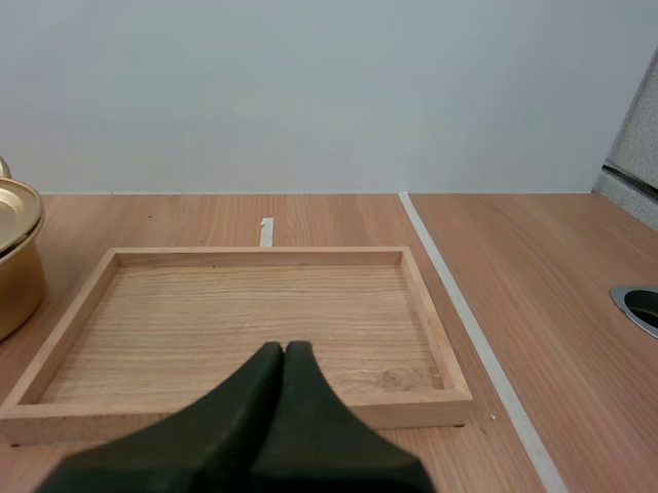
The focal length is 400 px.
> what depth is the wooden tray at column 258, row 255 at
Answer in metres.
0.34 metres
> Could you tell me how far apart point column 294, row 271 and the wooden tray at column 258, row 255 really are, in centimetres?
3 centimetres
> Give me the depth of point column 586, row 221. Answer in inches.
18 inches
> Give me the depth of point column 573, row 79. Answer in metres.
0.44 metres
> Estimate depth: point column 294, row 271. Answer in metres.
0.34 metres
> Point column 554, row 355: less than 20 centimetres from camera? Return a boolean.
false
